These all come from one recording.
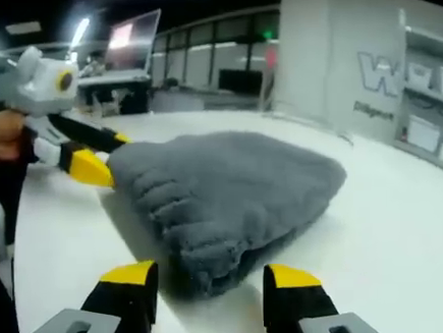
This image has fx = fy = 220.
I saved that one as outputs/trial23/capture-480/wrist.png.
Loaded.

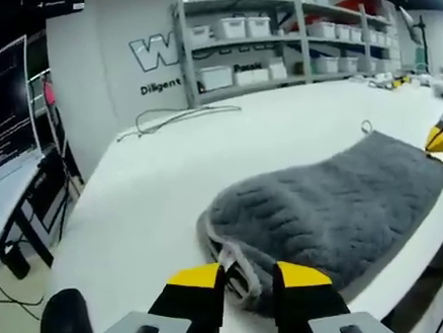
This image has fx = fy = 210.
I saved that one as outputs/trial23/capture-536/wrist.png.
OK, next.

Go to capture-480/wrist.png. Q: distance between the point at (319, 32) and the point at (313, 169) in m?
approximately 2.802 m
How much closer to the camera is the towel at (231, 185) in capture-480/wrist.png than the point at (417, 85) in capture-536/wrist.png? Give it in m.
0.803 m
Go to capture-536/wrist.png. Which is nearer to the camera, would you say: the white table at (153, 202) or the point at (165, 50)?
the white table at (153, 202)
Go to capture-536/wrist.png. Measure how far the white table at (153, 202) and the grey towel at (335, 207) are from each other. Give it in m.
approximately 0.275 m
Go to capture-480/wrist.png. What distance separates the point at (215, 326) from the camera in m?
approximately 0.098 m
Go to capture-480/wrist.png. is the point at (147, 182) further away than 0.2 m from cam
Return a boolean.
false
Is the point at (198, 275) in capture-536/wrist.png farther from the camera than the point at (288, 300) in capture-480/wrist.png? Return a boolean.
true
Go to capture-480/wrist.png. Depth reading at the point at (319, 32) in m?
approximately 2.115 m
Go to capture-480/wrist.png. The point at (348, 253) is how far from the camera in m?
approximately 0.162 m
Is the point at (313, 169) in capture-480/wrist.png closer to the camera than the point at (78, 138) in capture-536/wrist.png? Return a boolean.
true
